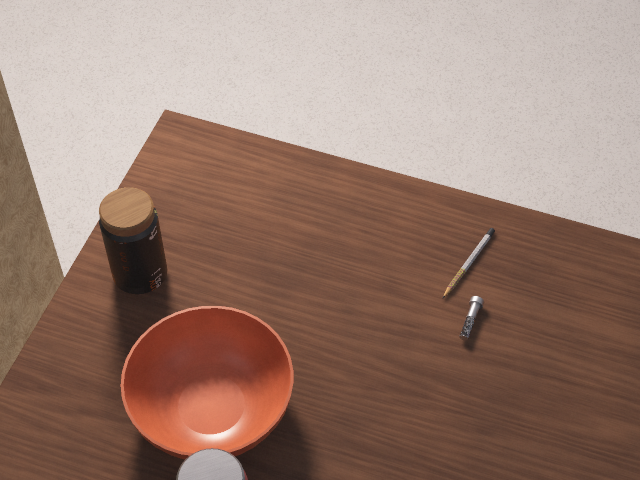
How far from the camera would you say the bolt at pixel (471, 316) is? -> Somewhere near 126 cm.
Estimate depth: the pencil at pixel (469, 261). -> Roughly 131 cm.
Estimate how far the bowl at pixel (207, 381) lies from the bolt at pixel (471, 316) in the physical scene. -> Roughly 29 cm.
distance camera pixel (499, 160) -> Pixel (499, 160) sits about 228 cm away.
